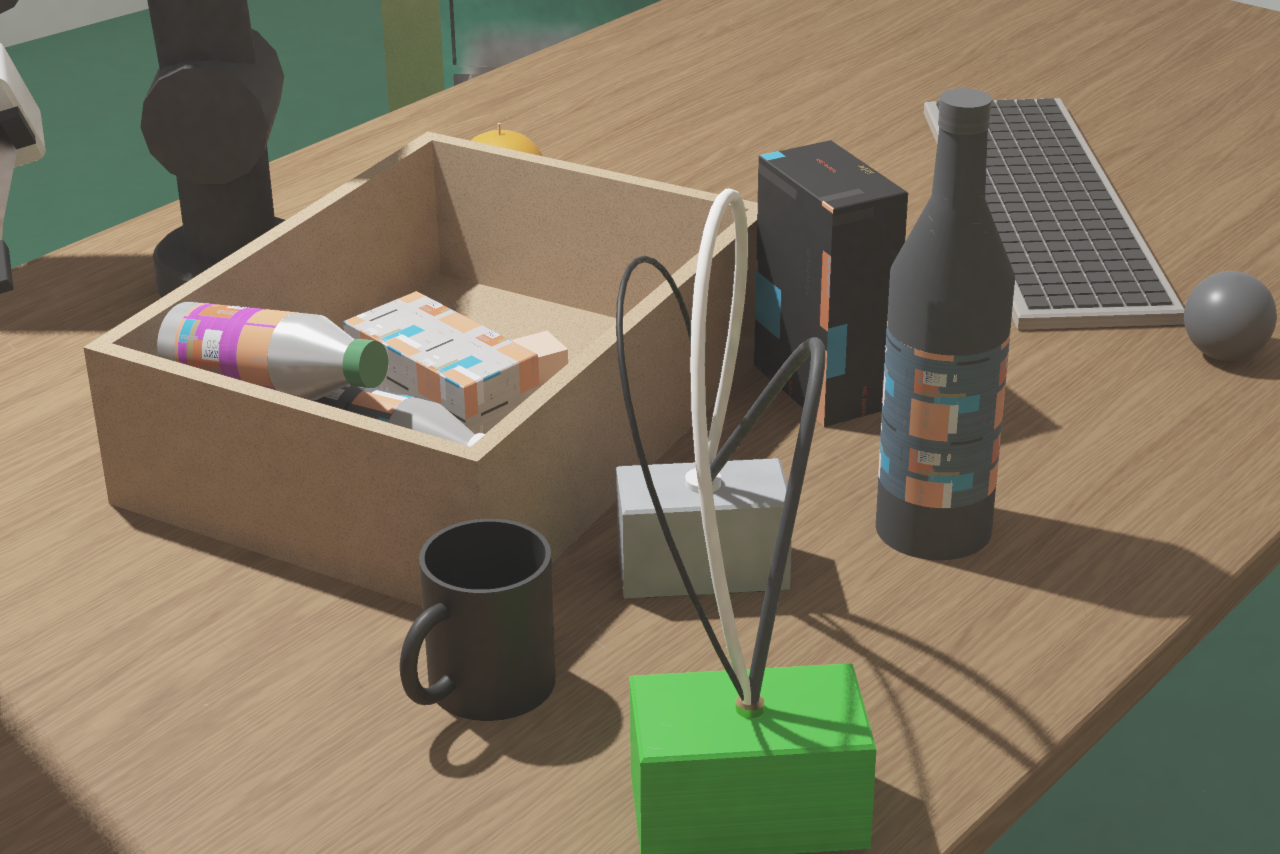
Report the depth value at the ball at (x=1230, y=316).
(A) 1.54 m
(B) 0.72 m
(A) 1.54 m
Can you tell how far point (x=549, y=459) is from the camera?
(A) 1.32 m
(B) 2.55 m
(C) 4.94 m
(A) 1.32 m
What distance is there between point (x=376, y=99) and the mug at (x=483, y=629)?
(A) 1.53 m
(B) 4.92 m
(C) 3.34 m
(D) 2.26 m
(C) 3.34 m
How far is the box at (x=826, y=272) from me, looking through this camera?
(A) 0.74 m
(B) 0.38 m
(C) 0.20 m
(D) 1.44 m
(D) 1.44 m
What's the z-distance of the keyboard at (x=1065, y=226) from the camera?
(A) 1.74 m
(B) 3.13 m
(A) 1.74 m
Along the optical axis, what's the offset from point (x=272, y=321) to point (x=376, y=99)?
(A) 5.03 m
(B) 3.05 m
(B) 3.05 m
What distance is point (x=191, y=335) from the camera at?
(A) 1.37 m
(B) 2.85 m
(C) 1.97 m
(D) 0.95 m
(A) 1.37 m
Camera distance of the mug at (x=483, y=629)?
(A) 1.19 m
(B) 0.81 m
(A) 1.19 m
